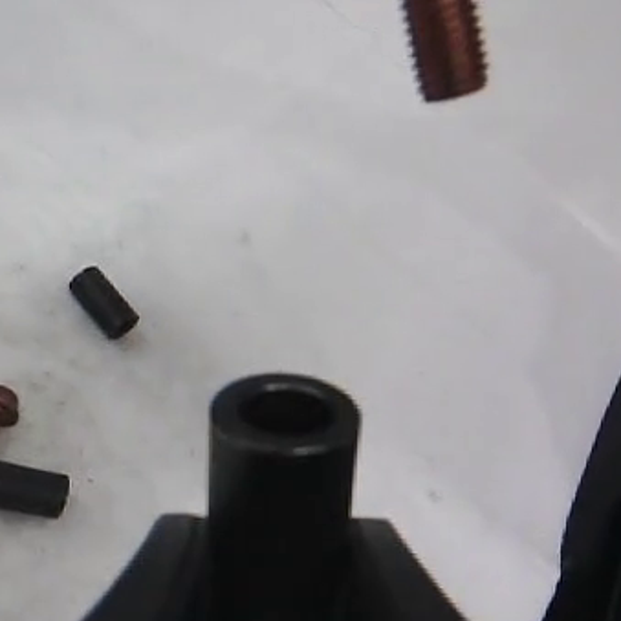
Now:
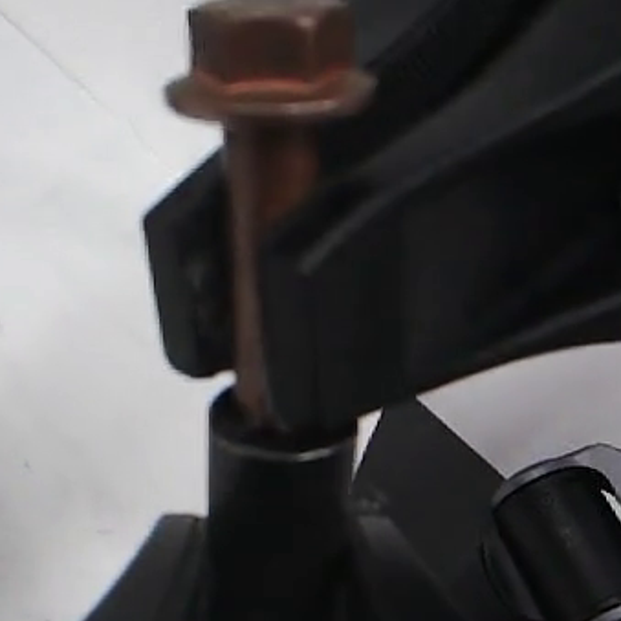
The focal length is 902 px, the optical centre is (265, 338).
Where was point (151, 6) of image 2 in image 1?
out of view
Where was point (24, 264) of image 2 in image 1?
[270, 177]
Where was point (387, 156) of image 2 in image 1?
moved
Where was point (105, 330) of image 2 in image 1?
[349, 241]
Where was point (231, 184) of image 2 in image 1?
moved
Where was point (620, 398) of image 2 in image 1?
out of view
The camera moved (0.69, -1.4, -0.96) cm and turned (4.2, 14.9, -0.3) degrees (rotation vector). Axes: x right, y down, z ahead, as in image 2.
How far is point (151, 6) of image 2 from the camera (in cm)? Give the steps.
Match in image 1: out of view, so can't triangulate
Depth ≈ 70.9 cm
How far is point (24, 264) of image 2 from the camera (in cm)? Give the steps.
Match in image 1: (270, 177)
Lens distortion: small
Corrected for the turn = (270, 177) rotated by (-4.2, -14.9, 0.3) degrees = (32, 240)
Parallax in y = 240 - 264 = -24 px
Pixels from centre = 240 - 338 = -98 px
Depth = (focal length * move down - pixels from centre * move ahead) / parallax = (902 * (-1.4) - (-98) * (-0.96)) / (-24) = (-1262.8 - 94.08) / (-24) = -1356.88 / (-24) = 56.5 cm
